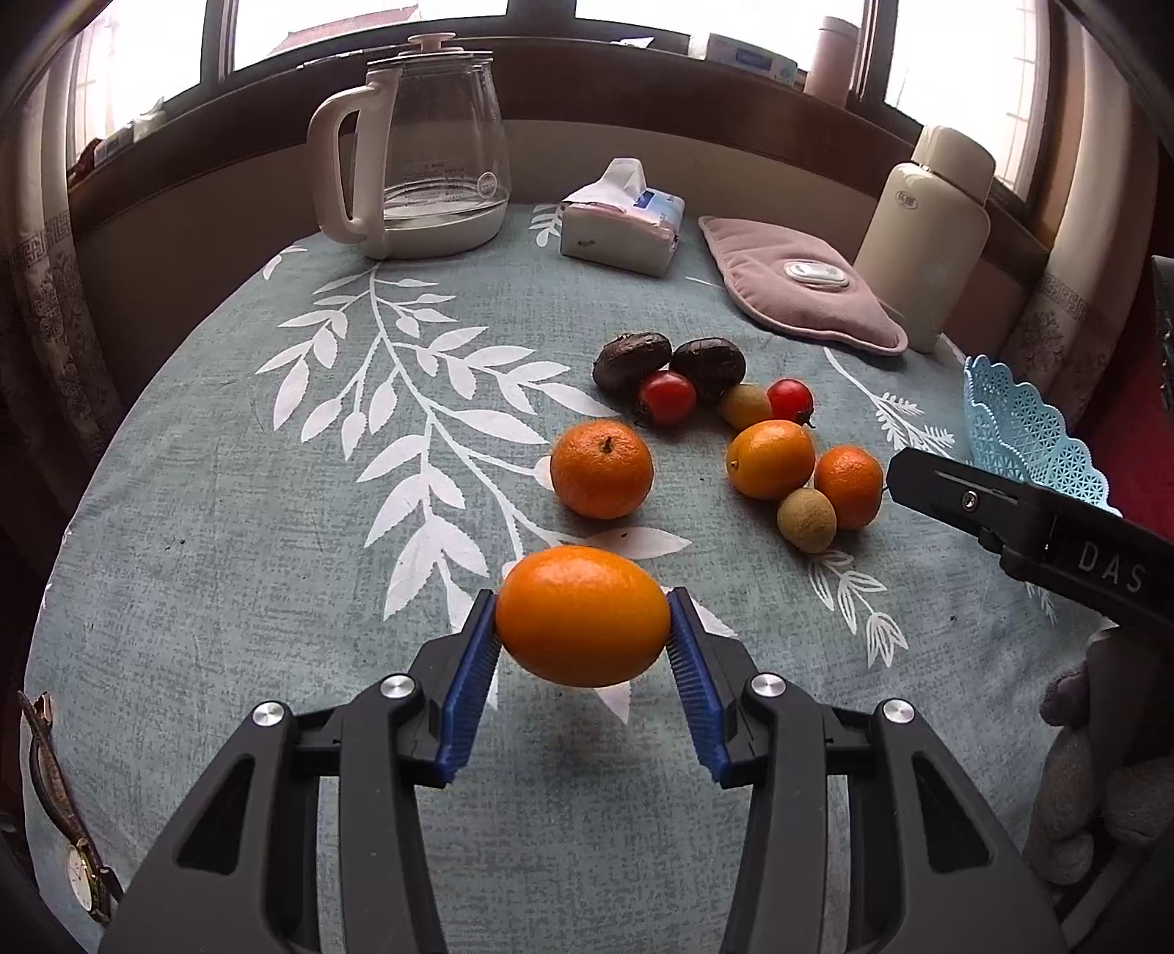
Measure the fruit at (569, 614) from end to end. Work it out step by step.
Real span ≈ 4.2 cm
Edges: (497, 597), (667, 637)
Span in the image = √((667 − 497)² + (637 − 597)²) = 175 px
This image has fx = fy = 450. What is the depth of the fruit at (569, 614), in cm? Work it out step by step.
Depth = focal length × real span / span in the image = 450 × 4.2 / 175 = 10.8 cm
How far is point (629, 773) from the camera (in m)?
0.118
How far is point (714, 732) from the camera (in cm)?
6.8
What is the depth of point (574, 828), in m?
0.104
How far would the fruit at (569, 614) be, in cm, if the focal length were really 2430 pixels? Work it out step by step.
Depth = focal length × real span / span in the image = 2430 × 4.2 / 175 = 58.3 cm
